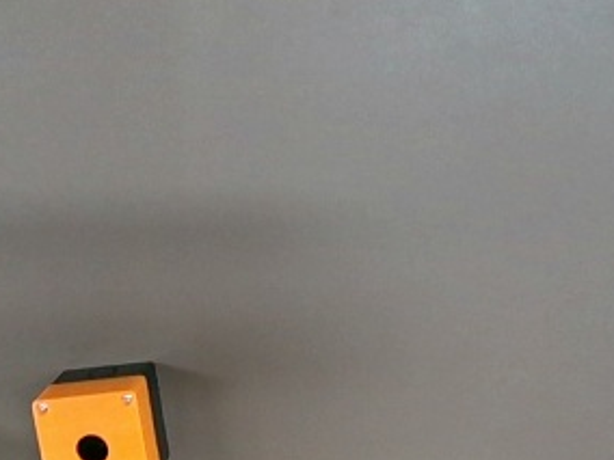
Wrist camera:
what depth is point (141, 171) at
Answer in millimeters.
596 mm
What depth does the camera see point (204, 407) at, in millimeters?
625 mm
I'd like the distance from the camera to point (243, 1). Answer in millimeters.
573 mm
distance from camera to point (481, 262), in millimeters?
597 mm
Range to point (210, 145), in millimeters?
591 mm
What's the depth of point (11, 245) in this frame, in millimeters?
609 mm
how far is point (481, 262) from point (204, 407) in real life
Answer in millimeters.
230 mm
